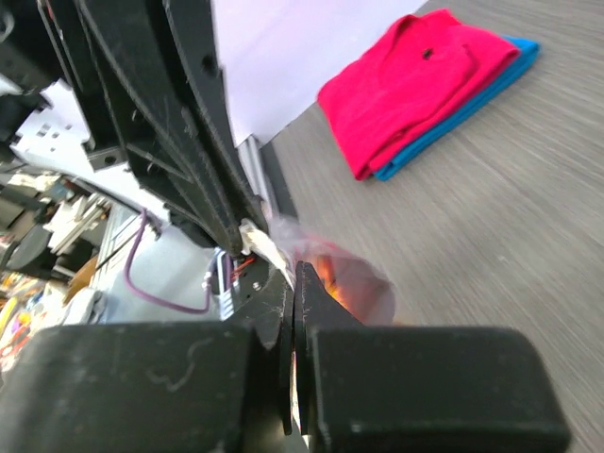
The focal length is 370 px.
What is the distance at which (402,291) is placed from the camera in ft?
1.218

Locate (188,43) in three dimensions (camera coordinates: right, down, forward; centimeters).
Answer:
(-4.8, -7.6, 15.4)

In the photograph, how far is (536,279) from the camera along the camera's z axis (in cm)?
29.7

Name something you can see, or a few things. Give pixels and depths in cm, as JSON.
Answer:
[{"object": "bag", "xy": [354, 278], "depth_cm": 18.9}]

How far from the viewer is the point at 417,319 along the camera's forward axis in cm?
34.6

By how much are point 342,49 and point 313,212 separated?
36.8 cm

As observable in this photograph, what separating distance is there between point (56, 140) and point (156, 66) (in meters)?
0.374

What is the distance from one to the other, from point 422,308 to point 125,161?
11.02 inches

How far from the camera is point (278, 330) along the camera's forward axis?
0.077 metres

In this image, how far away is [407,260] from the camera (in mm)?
386

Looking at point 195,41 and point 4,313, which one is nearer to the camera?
point 195,41

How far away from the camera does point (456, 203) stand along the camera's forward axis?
0.382 metres

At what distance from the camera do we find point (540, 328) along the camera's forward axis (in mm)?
279

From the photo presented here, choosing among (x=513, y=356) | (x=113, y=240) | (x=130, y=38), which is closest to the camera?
(x=513, y=356)

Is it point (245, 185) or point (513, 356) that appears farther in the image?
point (245, 185)

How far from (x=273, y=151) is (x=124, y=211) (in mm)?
619

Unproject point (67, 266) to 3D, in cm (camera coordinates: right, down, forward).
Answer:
(-129.5, 22.3, 201.0)

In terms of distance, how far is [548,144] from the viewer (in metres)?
0.349
